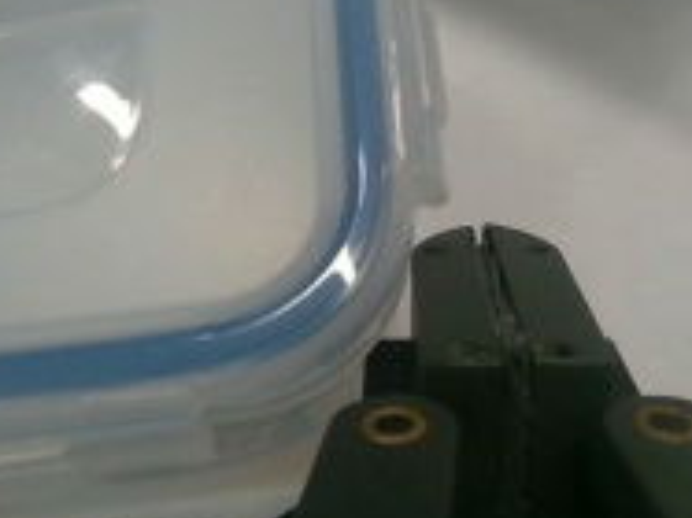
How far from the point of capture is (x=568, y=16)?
0.573 ft

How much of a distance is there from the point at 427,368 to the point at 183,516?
68mm

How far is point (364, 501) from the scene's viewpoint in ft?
0.203

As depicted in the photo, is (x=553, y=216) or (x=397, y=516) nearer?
(x=397, y=516)

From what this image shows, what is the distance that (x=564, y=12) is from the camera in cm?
17.6

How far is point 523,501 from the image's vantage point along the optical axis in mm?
77

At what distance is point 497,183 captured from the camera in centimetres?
15.9

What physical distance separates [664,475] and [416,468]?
2.0cm

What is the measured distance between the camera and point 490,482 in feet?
0.252

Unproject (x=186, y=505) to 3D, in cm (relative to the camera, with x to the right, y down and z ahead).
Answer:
(-2.5, 3.9, 13.0)

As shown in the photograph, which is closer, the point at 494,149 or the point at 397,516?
the point at 397,516

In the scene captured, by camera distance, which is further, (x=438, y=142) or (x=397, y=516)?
(x=438, y=142)

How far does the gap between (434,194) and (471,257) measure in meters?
0.051

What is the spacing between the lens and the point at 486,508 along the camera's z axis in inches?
3.02

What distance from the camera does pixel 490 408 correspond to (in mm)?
77

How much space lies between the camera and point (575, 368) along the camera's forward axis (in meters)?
0.075

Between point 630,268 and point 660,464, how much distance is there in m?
0.087

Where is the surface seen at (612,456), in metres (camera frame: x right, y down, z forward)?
(0.023, 0.017, 0.067)

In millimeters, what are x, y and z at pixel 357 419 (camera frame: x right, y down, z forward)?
(1, 14, 72)
